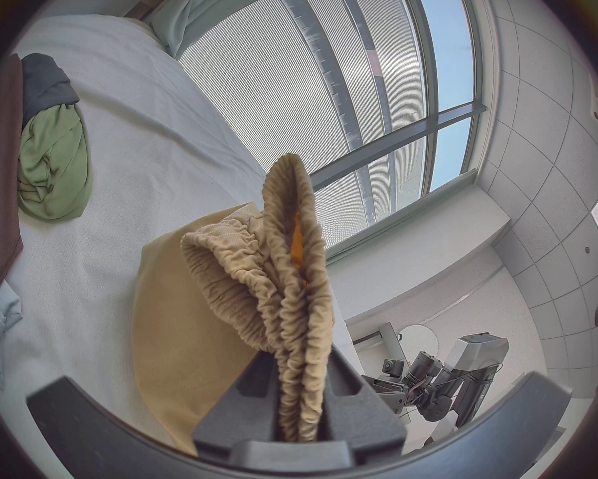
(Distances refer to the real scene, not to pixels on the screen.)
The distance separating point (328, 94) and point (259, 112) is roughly 0.5 m.
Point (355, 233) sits 2.1 m from the camera.
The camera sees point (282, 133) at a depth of 1.1 m.
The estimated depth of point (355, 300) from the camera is 1.9 m.
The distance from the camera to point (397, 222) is 1.9 m.
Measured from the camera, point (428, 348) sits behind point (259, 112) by 0.9 m.
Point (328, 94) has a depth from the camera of 0.9 m.
